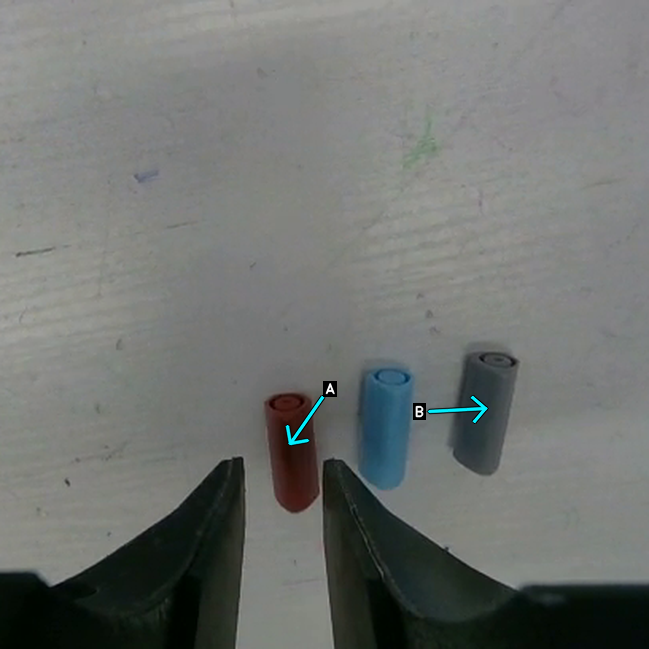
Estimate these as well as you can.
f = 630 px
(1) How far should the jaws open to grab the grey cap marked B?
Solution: 13 millimetres.
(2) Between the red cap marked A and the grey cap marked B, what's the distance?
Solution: 50 millimetres.
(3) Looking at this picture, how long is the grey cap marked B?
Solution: 32 millimetres.
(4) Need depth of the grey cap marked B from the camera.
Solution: 158 millimetres.
